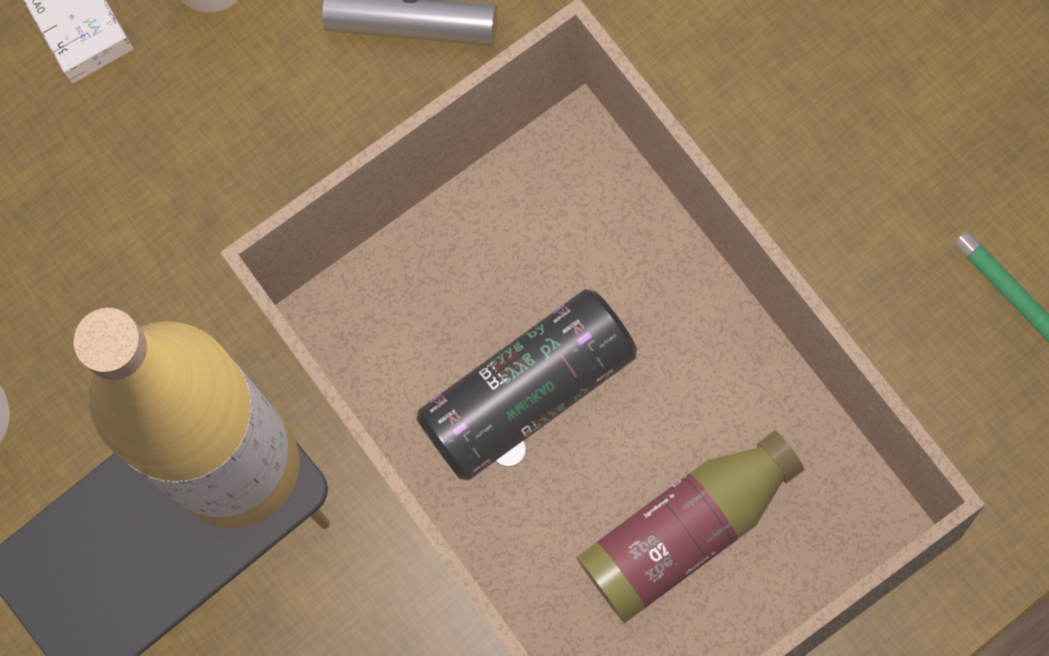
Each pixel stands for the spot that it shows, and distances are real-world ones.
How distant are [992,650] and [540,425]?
29.40 inches

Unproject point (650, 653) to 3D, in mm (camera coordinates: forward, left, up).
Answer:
(1375, -76, -195)

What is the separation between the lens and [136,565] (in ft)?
4.344

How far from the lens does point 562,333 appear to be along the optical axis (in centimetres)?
137.4

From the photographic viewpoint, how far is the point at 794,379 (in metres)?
1.410

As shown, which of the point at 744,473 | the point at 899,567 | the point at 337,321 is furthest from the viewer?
the point at 337,321

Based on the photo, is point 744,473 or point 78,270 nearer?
point 744,473

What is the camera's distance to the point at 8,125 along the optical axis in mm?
1493

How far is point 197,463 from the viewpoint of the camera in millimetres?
1155

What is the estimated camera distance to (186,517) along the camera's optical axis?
132.9 cm

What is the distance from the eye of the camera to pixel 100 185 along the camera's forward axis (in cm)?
147.8

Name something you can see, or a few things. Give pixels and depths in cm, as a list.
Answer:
- bottle (687,525): 134.3 cm

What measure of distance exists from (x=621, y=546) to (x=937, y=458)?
196 mm

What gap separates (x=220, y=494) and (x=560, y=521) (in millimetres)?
252

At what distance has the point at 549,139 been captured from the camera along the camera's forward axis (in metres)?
1.460

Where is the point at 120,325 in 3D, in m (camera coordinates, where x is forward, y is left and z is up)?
(1.045, 0.184, 0.001)

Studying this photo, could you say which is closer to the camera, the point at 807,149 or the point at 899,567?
the point at 899,567

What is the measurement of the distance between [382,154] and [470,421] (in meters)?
0.167
